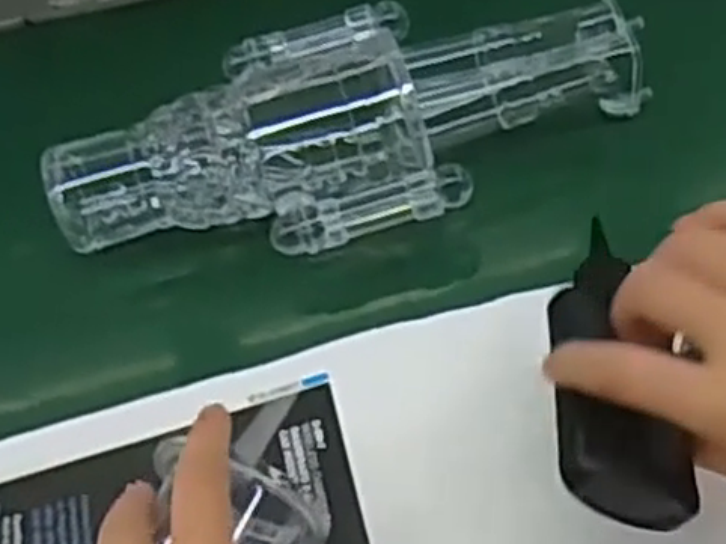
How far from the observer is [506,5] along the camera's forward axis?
0.709 m

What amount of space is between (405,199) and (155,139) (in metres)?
0.119

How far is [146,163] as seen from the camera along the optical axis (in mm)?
512

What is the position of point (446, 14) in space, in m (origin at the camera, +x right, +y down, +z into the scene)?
(0.057, -0.171, 0.704)

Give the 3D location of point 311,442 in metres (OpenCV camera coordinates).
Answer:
(-0.021, 0.072, 0.455)

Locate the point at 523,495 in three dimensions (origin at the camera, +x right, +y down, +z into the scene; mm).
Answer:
(65, 90, 421)

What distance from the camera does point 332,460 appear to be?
1.471ft

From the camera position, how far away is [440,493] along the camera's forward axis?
42.7 centimetres

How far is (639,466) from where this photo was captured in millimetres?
353

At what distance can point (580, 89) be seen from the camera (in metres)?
0.545

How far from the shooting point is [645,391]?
336 mm

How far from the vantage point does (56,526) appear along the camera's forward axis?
0.456 m

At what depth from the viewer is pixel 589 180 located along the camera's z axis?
719 mm
